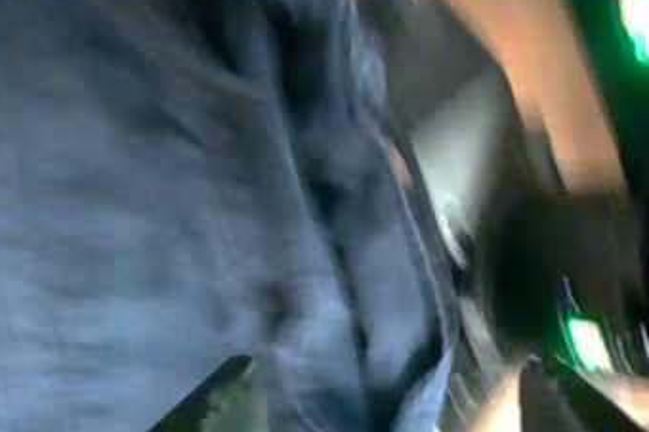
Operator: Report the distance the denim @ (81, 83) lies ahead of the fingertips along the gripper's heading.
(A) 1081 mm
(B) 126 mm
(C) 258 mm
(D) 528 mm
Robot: (B) 126 mm
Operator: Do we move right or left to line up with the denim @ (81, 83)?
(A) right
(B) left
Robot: (B) left
